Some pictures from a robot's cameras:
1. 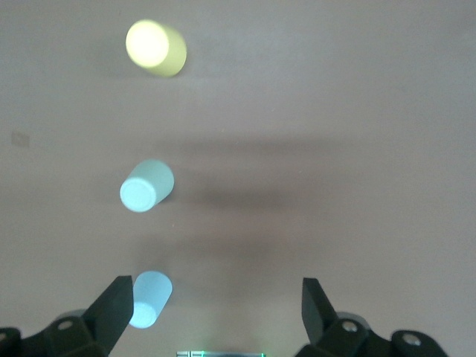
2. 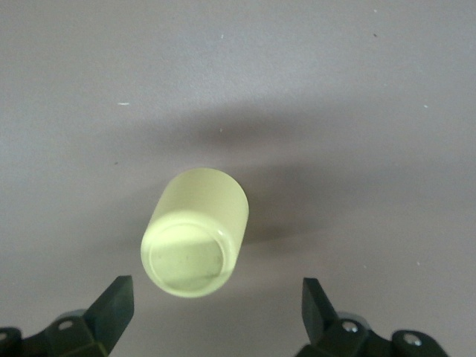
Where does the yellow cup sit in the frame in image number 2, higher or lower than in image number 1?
lower
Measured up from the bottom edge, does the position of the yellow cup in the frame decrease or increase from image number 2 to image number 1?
increase
